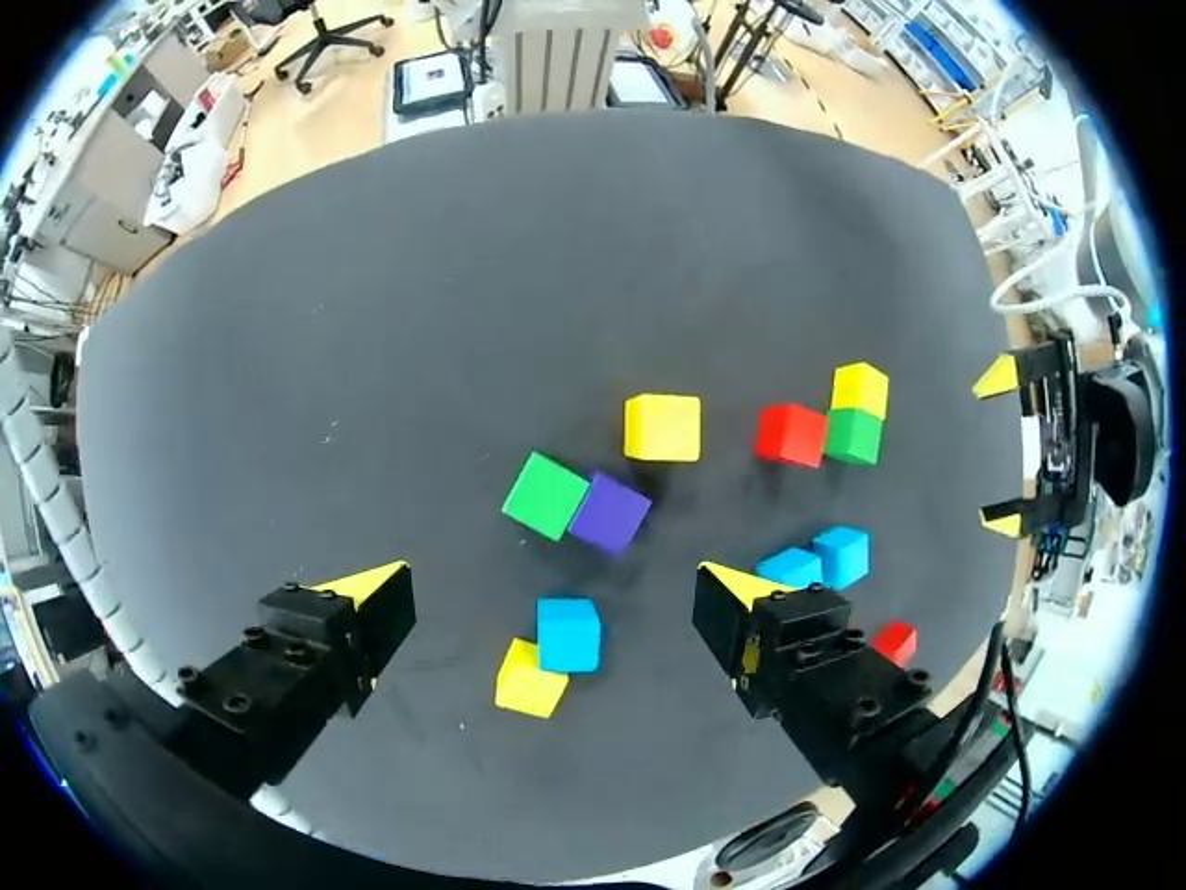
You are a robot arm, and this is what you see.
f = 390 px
Question: the green cube @ (545, 495), width
Answer in centimeters. Round it. Leave out the unit.
Answer: 3

Question: In this picture, how far from the camera is the blue cube @ (566, 625), in centimeters? Round it. Leave out the unit.
Answer: 17

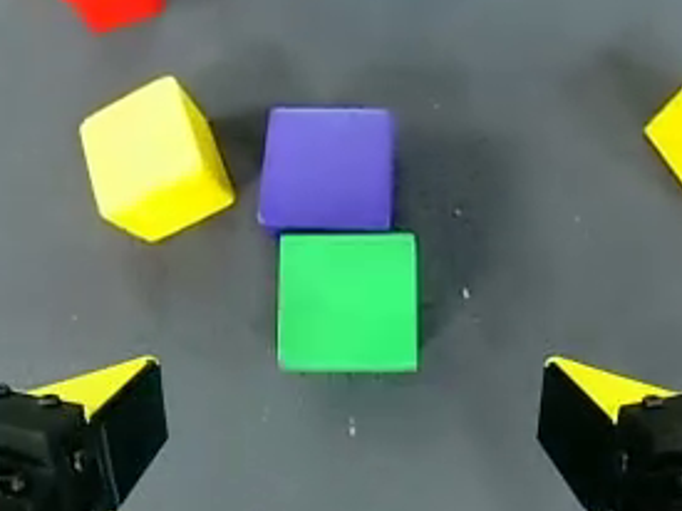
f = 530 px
Question: the purple cube @ (331, 157), width
Answer in centimeters. Round it. Leave out the unit.
Answer: 3

Question: In this picture, how far from the camera is the purple cube @ (331, 157), in centimeters? Round it. Leave out the unit.
Answer: 12

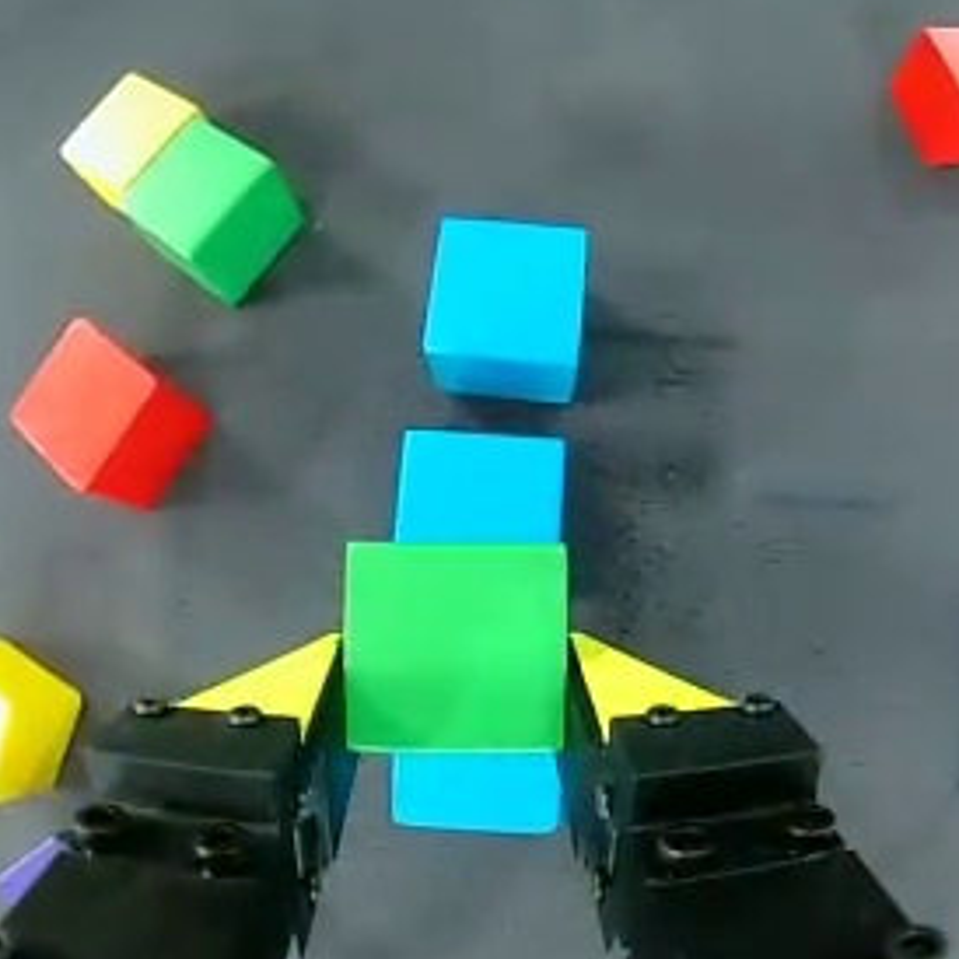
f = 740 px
Question: In this picture, how far from the camera is the blue cube @ (502, 334), in centimeters? Round it. Leave out the unit.
Answer: 14

